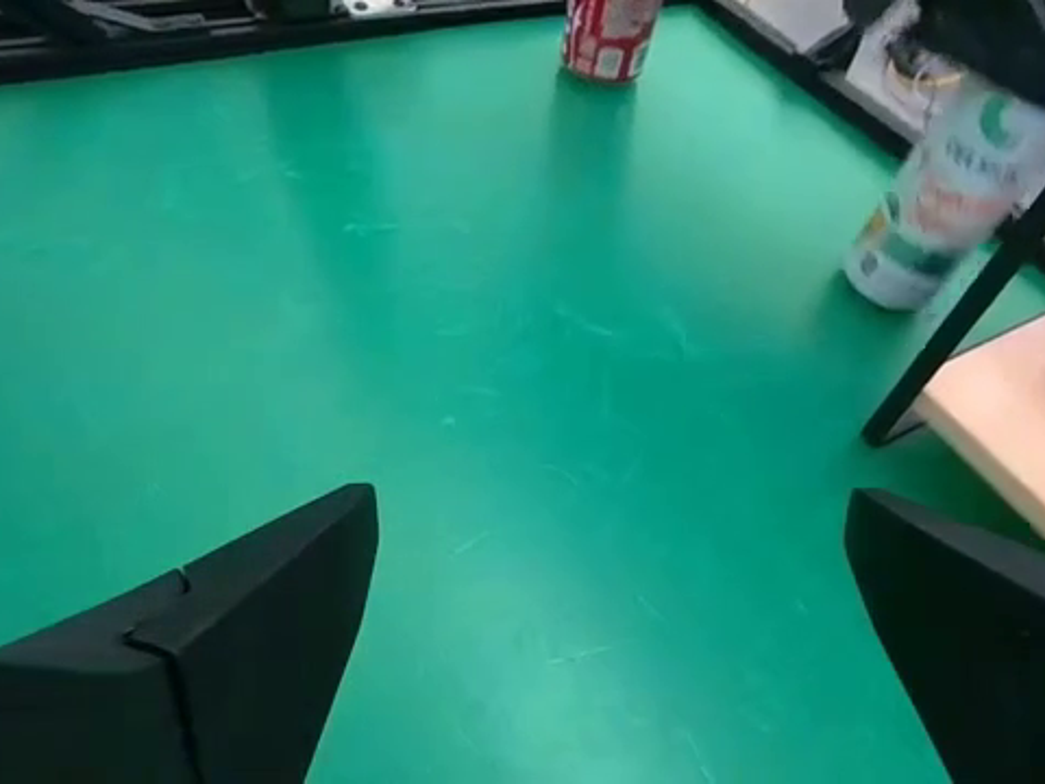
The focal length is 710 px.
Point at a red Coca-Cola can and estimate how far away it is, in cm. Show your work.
Position in the image: (608, 35)
Endpoints: (564, 41), (649, 41)
Apparent size = 649 − 564 = 85 px
Real size ≈ 6.2 cm
Distance from the camera = focal length × real size ÷ apparent size = 710 × 6.2 ÷ 85 = 51.8 cm
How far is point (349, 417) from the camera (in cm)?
31.5
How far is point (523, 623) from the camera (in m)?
0.27
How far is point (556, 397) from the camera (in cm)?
34.0
